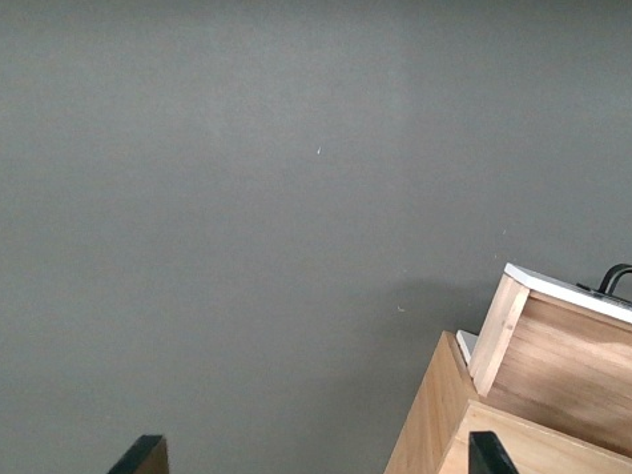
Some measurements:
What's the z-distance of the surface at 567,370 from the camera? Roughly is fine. 18 inches
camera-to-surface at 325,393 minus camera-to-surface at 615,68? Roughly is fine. 3 inches
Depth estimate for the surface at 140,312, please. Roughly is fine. 25 inches
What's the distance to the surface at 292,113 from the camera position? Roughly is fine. 23 inches
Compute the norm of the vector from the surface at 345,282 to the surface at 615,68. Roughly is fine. 15 inches
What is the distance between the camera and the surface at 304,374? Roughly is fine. 25 inches
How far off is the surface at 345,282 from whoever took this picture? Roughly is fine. 24 inches
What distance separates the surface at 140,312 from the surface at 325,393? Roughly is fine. 10 inches
